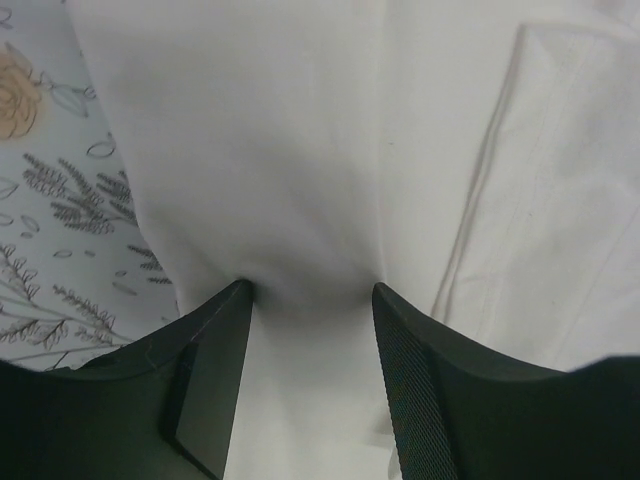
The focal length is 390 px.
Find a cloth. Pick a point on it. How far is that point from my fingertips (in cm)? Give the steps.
Where the fingertips would meet: at (308, 291), depth ≈ 14.9 cm
Cloth: at (321, 149), depth ≈ 13.6 cm
Ahead = object depth - fingertip depth = 13.6 - 14.9 = -1.3 cm
Right of the fingertips ≈ 0.5 cm
Down from the fingertips ≈ -5.1 cm
Total distance = √(ahead² + right² + down²) = √((-1.3)² + 0.5² + (-5.1)²) = 5.3 cm
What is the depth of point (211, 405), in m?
0.10
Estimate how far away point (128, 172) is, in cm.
13.1
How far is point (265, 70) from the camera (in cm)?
12.5
